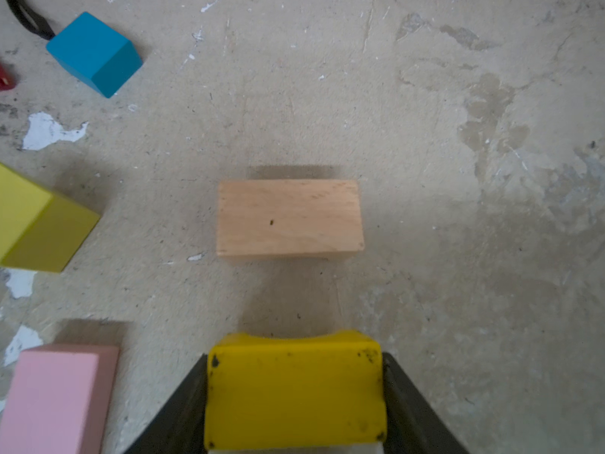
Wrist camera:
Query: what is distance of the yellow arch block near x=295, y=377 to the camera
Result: 82 millimetres
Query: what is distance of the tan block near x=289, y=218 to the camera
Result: 102 millimetres
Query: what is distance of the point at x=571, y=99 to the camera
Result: 178 millimetres
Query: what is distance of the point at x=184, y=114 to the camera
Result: 140 millimetres
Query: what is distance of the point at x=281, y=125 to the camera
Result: 146 millimetres
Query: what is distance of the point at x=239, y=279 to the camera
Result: 123 millimetres
